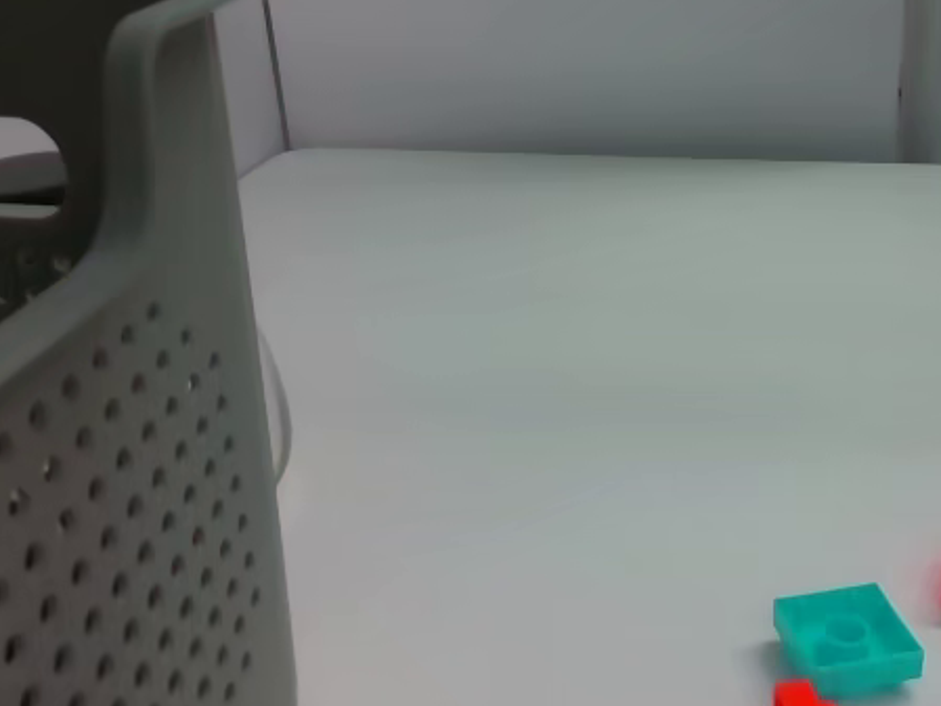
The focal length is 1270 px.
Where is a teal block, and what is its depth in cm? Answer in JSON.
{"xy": [845, 642], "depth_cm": 35.0}
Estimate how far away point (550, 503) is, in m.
0.433
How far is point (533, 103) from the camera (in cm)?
81.1
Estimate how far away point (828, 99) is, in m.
0.796
